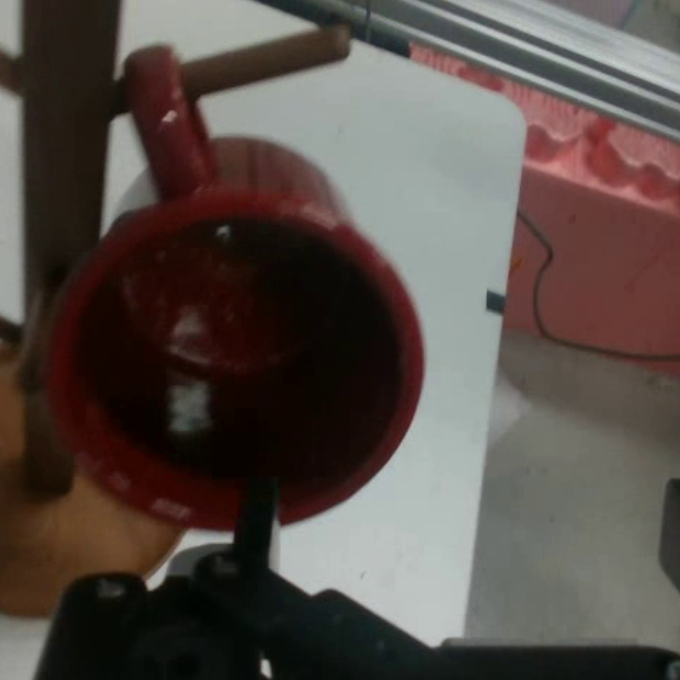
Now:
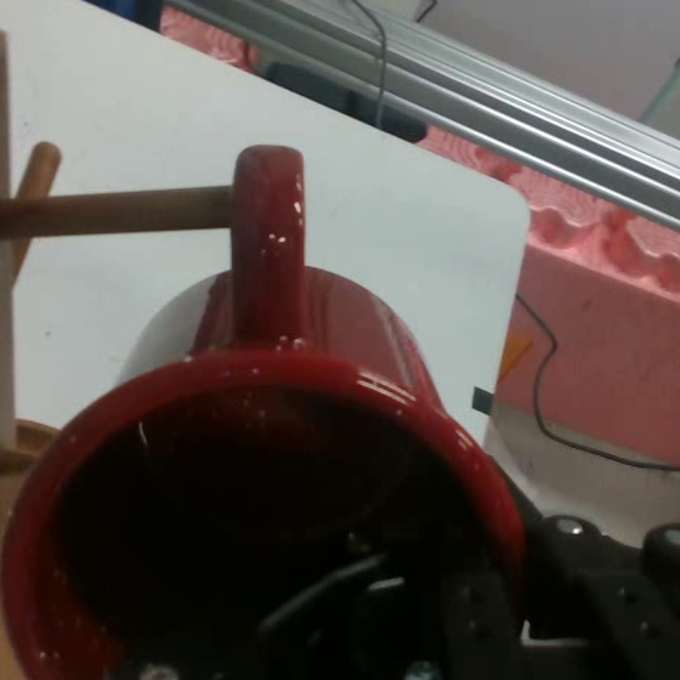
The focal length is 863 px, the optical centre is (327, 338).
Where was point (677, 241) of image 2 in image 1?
[657, 149]
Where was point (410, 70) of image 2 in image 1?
out of view
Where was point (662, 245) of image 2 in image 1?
[642, 154]
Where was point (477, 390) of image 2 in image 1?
[489, 293]
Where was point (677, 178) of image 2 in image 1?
[657, 83]
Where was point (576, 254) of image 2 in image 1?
[560, 168]
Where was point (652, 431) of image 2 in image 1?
[637, 337]
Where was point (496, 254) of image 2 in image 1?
[496, 163]
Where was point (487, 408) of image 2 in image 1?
[501, 307]
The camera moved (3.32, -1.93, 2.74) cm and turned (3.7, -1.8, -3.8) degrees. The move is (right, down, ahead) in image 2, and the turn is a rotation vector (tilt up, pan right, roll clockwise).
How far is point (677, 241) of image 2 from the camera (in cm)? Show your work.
In image 1: (657, 149)
Lens distortion: small
Corrected for the turn = (657, 149) rotated by (-3.7, 1.8, 3.8) degrees = (695, 228)
Disparity in x = 695 - 677 = 18 px
Pixels from centre = 695 - 327 = 368 px
Depth = (focal length · move right - pixels from centre · move ahead) / disparity = (863 · 3.32 - 368 · 2.74) / 18 = (2865.16 - 1008.32) / 18 = 1856.84 / 18 = 103.2 cm
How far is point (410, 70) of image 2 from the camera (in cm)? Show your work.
In image 1: out of view, so can't triangulate
Estimated depth ≈ 82.6 cm
